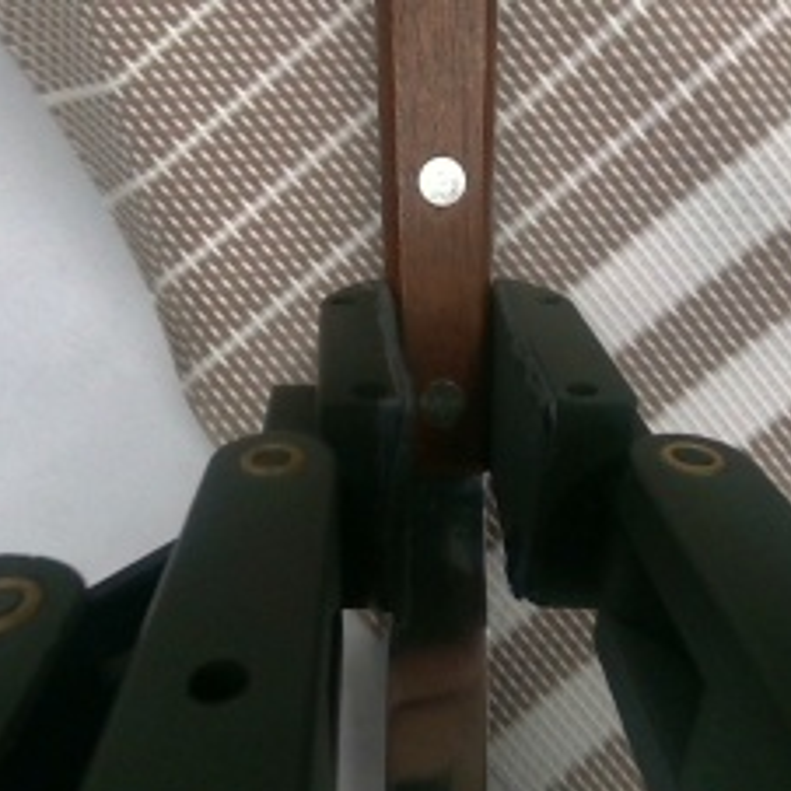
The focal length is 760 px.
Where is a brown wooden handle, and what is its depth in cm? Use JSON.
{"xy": [418, 103], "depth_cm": 9.0}
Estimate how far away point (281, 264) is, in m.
0.108
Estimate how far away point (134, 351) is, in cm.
10.9
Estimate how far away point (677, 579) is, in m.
0.066
